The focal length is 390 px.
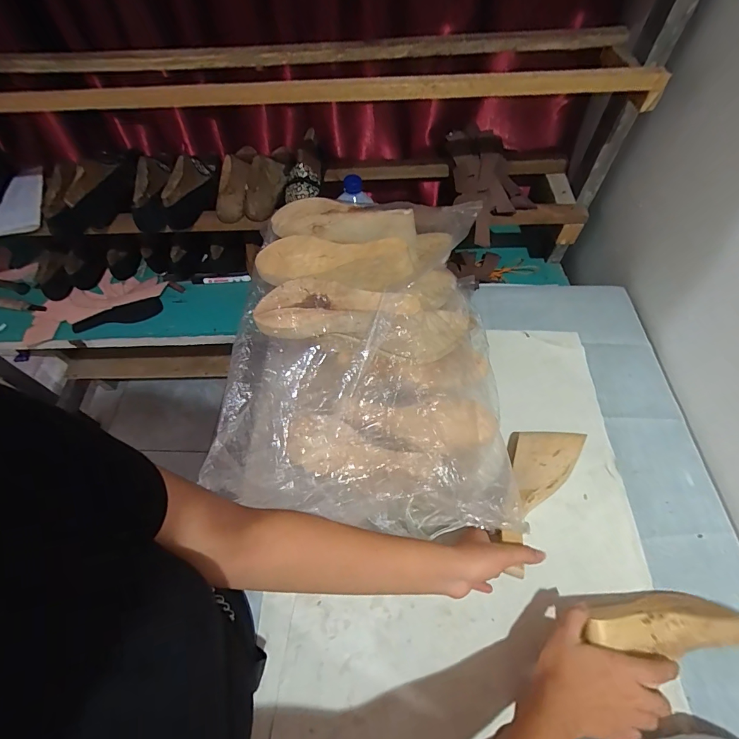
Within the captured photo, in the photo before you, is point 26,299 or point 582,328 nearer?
point 582,328

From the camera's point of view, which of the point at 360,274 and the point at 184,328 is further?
the point at 184,328

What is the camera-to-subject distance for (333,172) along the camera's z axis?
0.889 meters

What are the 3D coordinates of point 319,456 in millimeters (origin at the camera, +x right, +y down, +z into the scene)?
(-60, 106, 471)

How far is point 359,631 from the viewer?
475 mm

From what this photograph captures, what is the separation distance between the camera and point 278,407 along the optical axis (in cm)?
41.8

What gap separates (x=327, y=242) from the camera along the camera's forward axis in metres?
0.525

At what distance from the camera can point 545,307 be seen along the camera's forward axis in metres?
0.733

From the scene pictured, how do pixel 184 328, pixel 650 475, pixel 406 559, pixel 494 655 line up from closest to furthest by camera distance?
pixel 406 559
pixel 494 655
pixel 650 475
pixel 184 328

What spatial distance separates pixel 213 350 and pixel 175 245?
465mm

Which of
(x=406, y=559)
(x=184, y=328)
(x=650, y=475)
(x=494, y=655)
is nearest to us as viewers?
(x=406, y=559)

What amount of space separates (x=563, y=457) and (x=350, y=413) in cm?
30.9

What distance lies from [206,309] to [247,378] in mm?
602

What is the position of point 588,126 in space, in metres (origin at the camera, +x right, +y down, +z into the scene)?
(0.507, -0.562, 0.901)

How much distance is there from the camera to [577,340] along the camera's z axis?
69.9cm

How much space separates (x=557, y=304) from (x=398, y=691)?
65.5 centimetres

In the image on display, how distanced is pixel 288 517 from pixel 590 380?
54.6 centimetres

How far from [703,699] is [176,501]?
1.992 ft

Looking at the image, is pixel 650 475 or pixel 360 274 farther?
pixel 650 475

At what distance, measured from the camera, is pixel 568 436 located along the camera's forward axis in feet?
1.840

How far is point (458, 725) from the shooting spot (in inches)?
16.79

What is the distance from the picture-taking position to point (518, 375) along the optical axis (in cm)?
63.9

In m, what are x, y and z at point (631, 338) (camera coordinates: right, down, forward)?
(0.475, -0.055, 0.704)
